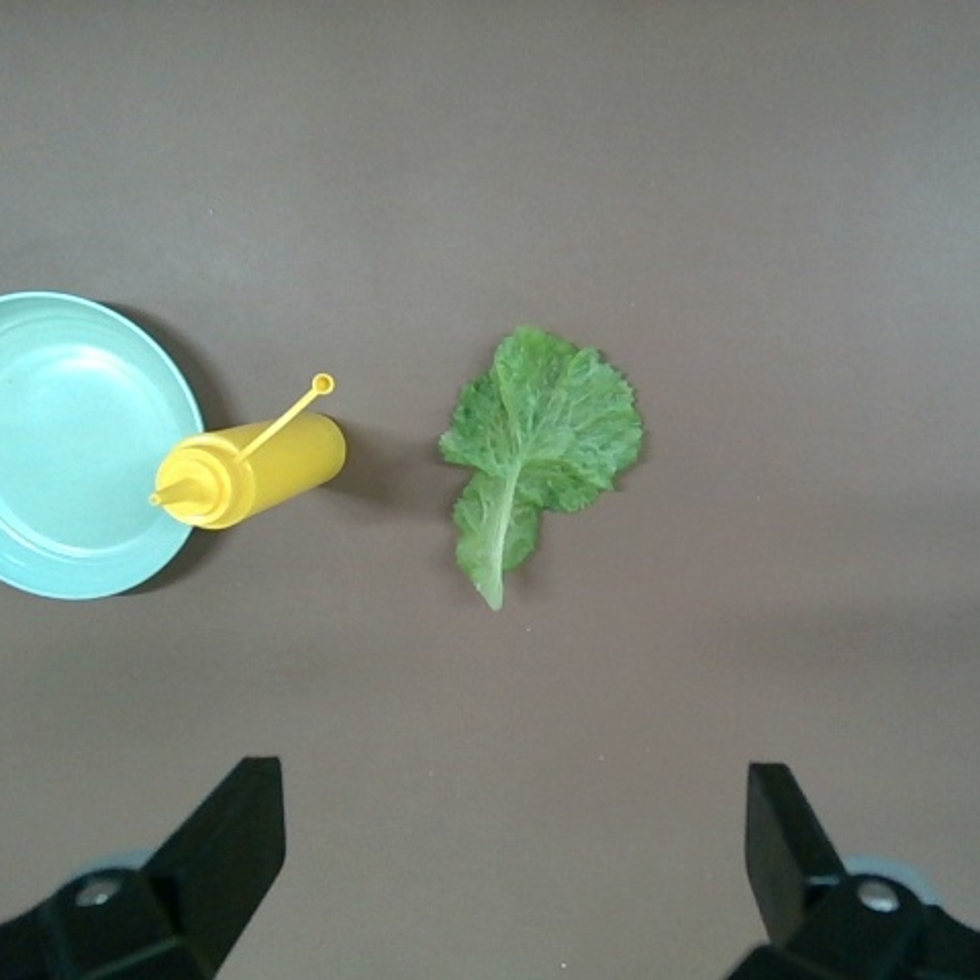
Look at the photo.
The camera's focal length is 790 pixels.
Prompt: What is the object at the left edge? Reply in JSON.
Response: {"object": "turquoise plate"}

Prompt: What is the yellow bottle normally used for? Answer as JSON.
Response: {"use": "squeezing out sauce such as mustard"}

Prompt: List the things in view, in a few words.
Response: Plate, squeeze bottle, lettuce leaf, gripper fingers

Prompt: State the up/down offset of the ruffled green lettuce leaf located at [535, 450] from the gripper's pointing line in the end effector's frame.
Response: Just 0.048 m up.

